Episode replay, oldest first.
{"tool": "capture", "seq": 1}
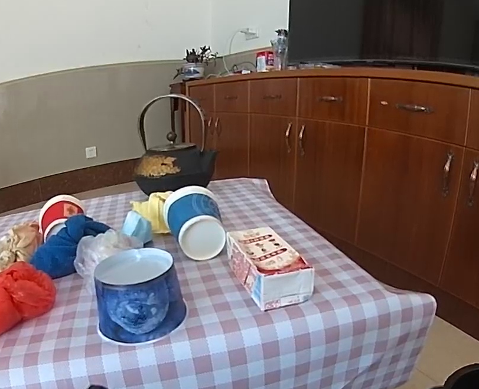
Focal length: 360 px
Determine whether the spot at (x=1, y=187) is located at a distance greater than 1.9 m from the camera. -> yes
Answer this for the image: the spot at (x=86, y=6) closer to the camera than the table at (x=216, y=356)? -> no
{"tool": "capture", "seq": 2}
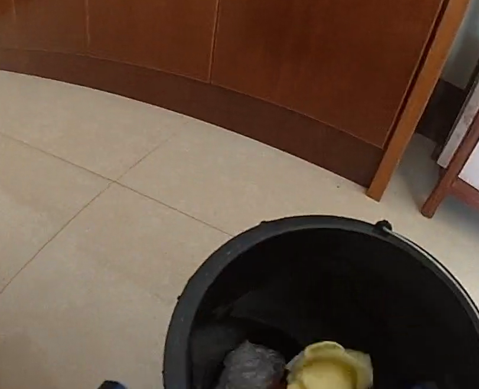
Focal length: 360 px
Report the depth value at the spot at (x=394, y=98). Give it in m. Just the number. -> 0.58
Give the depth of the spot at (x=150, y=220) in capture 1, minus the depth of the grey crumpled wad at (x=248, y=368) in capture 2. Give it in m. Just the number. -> 0.15
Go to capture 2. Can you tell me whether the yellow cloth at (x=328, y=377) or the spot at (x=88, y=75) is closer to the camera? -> yellow cloth at (x=328, y=377)
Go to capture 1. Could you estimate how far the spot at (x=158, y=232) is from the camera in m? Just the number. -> 0.47
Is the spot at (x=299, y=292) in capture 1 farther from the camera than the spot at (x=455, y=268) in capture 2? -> no
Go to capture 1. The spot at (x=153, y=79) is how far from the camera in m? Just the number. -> 2.76
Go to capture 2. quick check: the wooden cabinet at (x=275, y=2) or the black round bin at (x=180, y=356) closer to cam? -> black round bin
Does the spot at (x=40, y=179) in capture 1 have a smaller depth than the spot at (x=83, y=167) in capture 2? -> no
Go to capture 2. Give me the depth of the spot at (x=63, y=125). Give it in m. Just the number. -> 0.80
